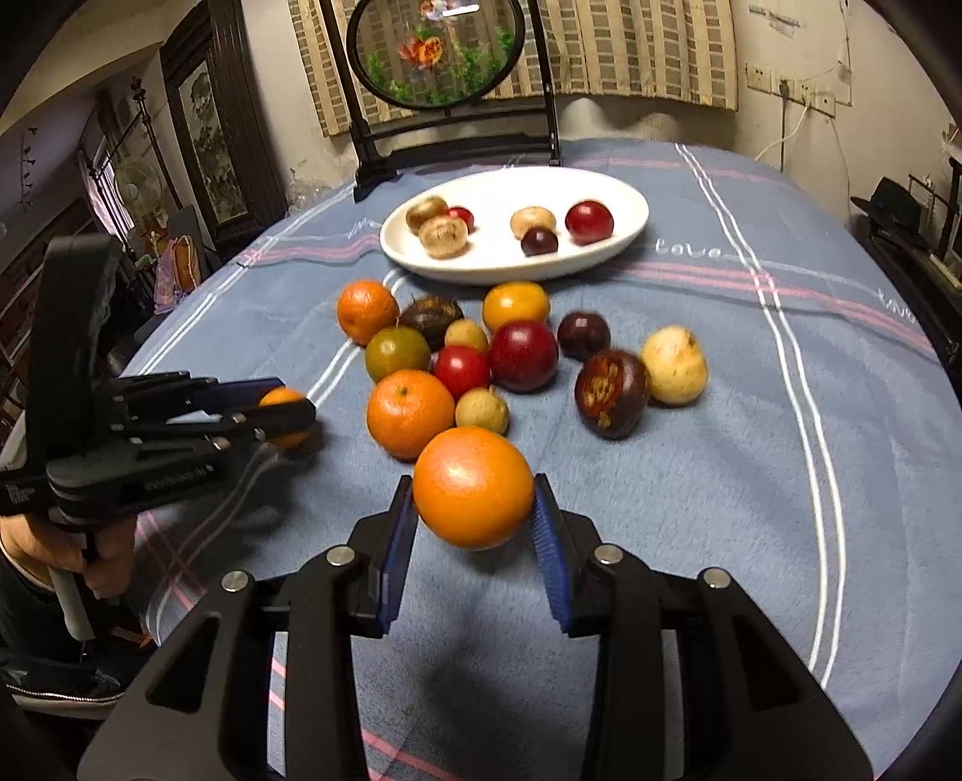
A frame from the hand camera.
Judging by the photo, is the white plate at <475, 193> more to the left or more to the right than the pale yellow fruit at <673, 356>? left
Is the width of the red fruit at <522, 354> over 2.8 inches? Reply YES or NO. NO
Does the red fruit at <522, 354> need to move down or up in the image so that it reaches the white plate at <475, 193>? up
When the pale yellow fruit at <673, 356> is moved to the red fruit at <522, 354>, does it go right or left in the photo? left
